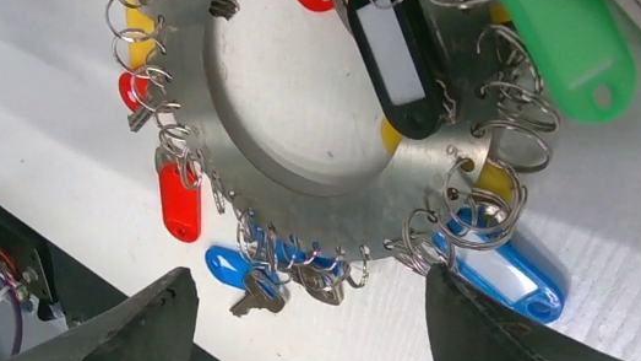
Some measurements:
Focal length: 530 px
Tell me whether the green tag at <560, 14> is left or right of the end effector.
right
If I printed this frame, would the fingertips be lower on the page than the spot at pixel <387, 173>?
yes
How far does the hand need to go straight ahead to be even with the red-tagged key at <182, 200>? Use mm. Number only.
88
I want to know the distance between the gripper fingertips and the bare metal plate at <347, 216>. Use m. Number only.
0.057
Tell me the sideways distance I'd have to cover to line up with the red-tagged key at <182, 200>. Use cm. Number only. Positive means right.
-6.4
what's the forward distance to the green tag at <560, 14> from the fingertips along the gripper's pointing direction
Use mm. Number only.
31
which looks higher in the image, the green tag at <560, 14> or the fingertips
the green tag at <560, 14>
